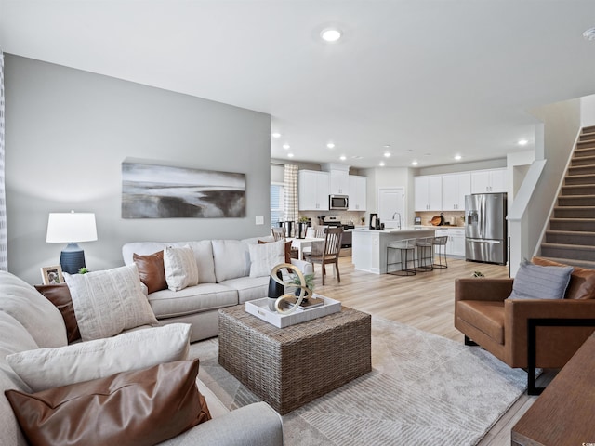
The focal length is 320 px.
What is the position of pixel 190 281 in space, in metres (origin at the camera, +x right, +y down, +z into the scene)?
(-1.05, 0.57, 3.17)

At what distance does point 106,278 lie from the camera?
86.4 inches

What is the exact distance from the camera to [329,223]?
29.3 feet

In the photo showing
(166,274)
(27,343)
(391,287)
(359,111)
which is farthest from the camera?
(391,287)

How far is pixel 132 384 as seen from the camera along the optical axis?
885 mm

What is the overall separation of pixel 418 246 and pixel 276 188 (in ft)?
11.7

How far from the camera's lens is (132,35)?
259 cm

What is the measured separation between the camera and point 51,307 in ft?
5.93

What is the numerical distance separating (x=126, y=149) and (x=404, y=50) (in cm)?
296

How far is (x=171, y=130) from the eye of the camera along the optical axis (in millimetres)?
3807

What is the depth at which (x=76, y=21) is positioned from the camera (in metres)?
2.42

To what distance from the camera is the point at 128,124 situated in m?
3.52

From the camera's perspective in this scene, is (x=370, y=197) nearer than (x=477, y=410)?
No

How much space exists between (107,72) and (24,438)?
11.4 ft

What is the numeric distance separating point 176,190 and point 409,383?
3.11 m

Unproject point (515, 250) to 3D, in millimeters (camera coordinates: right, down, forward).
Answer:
(3040, 382, 4512)

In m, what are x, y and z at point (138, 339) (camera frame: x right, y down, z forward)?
(-0.52, 0.38, 1.05)

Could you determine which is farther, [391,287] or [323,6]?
[391,287]

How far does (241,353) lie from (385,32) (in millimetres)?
2651

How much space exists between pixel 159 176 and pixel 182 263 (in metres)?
1.19

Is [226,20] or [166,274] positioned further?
[166,274]

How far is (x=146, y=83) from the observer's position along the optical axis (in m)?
3.55

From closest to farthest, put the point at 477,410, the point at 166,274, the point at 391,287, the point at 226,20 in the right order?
the point at 477,410 → the point at 226,20 → the point at 166,274 → the point at 391,287
